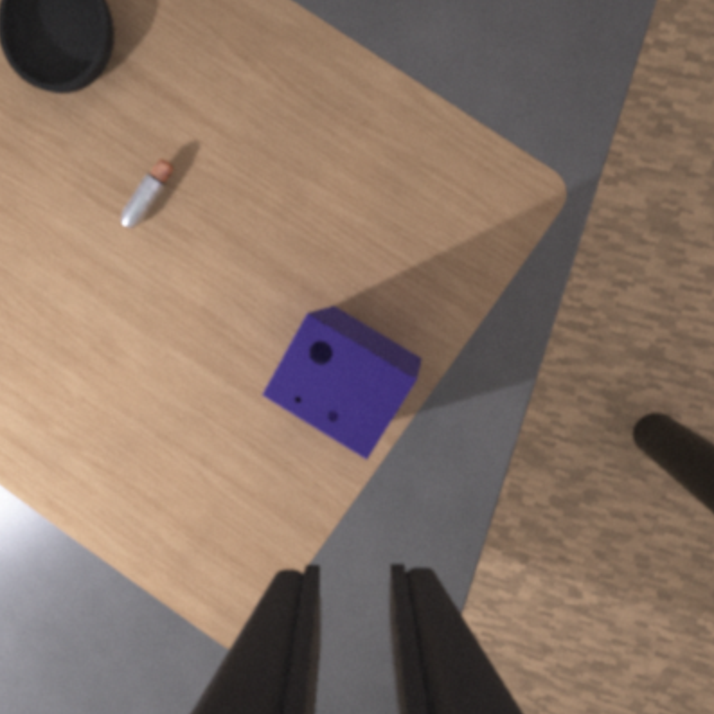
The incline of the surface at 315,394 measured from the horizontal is 0°.
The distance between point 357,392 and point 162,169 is 0.208 metres.
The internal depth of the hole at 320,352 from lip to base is 0.011 metres.
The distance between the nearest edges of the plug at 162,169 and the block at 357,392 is 0.144 metres.
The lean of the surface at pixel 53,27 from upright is 90°.
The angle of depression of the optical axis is 77°.
